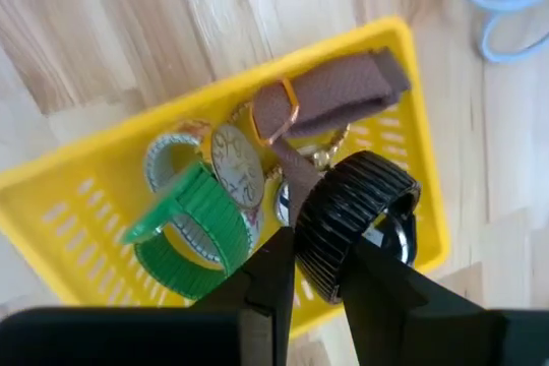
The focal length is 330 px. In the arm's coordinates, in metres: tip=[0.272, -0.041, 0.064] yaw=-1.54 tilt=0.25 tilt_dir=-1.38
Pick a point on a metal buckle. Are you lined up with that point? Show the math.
Metal buckle: pixel (294, 103)
Spot straight below the gripper: (317, 241)
Error right in the picture ≈ -0.003 m
Error up in the picture ≈ 0.042 m
Picture right, in the arm's axes = (cos(yaw), sin(yaw)) = (cos(-1.54), sin(-1.54)) = (0.031, -1.000)
Picture up, in the arm's axes = (-sin(yaw), cos(yaw)) = (1.000, 0.031)
Move = error right * picture right + error up * picture up = -0.003 * (0.031, -1.000) + 0.042 * (1.000, 0.031) = (0.042, 0.004) m
New position = tip + move = (0.272, -0.041) + (0.042, 0.004) = (0.314, -0.037) m
Length of the move = sqrt(0.042^2 + 0.004^2) = 0.042 m
Lined up (within 0.02 m)? 0.042 >= 0.02, so no
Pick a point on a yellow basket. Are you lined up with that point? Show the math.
Yellow basket: pixel (52, 188)
Spot straight below the gripper: (317, 241)
Error right in the picture ≈ -0.093 m
Error up in the picture ≈ 0.011 m
Picture right, in the arm's axes = (cos(yaw), sin(yaw)) = (cos(-1.54), sin(-1.54)) = (0.031, -1.000)
Picture up, in the arm's axes = (-sin(yaw), cos(yaw)) = (1.000, 0.031)
Move = error right * picture right + error up * picture up = -0.093 * (0.031, -1.000) + 0.011 * (1.000, 0.031) = (0.008, 0.093) m
New position = tip + move = (0.272, -0.041) + (0.008, 0.093) = (0.280, 0.052) m
Length of the move = sqrt(0.008^2 + 0.093^2) = 0.093 m
Lined up (within 0.02 m)? 0.093 >= 0.02, so no
